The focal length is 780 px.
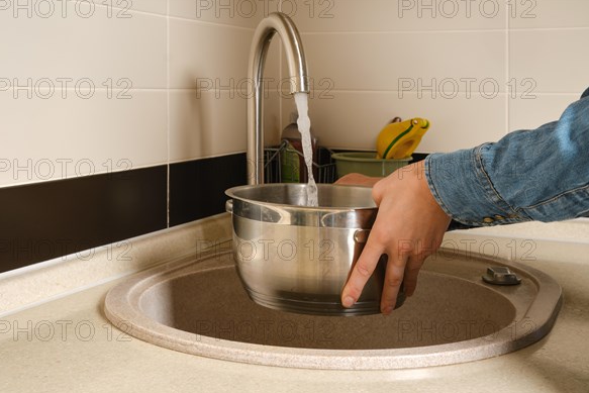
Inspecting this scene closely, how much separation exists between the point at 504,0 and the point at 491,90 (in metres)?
0.18

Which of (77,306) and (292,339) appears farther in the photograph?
(292,339)

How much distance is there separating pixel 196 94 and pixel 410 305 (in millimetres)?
555

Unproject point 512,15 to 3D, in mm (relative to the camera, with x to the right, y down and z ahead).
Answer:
(437, -362, 1557)

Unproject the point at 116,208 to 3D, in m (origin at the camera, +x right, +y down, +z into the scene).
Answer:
(-0.29, 0.02, 1.25)

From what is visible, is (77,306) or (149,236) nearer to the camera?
(77,306)

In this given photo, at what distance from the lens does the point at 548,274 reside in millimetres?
1302

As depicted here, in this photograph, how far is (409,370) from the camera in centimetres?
87

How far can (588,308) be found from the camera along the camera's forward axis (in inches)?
44.0

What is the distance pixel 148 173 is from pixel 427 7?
0.70m

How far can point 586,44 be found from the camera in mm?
1509

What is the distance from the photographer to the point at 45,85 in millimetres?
1094

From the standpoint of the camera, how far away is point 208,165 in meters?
1.51

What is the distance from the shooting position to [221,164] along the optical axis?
1560mm

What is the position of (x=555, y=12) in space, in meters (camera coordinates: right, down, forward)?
(0.51, -0.36, 1.53)

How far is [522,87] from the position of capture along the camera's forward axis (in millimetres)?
1562

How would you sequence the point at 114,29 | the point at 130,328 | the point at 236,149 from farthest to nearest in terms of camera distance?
the point at 236,149 → the point at 114,29 → the point at 130,328

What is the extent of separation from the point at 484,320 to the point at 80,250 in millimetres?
634

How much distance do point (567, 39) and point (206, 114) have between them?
719 millimetres

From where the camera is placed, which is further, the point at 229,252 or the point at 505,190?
the point at 229,252

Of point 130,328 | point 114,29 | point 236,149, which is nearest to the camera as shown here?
point 130,328

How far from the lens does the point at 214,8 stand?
1525 mm

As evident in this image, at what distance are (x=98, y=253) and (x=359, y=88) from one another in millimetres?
738
